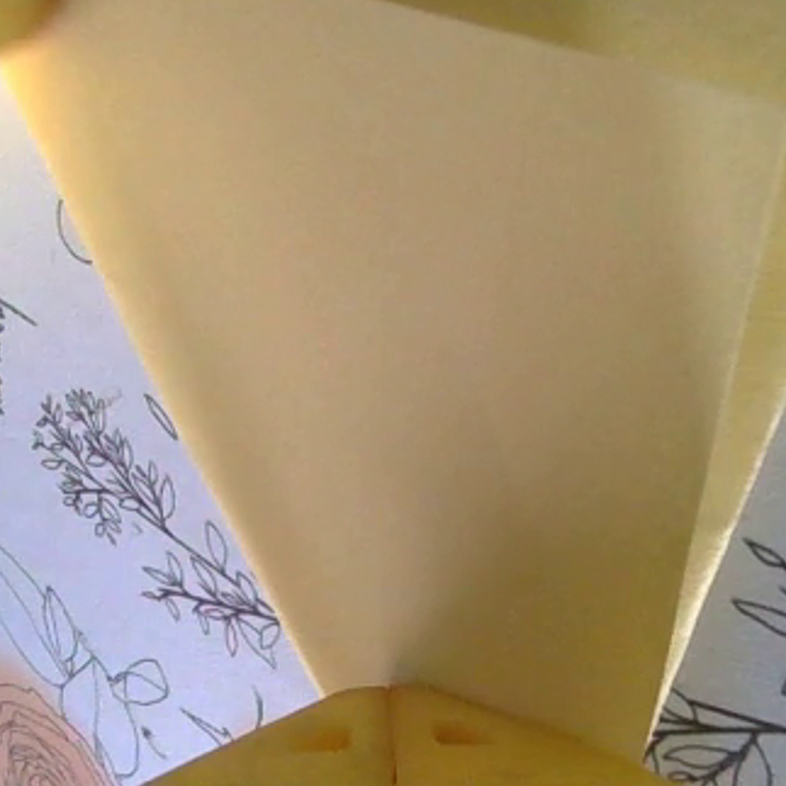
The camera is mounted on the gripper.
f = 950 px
**Question:** I need to point straight at the paper near <434, 276>. How much left/right, how much up/down? Answer in millimeters.
**Answer:** Right by 3 millimeters and up by 47 millimeters

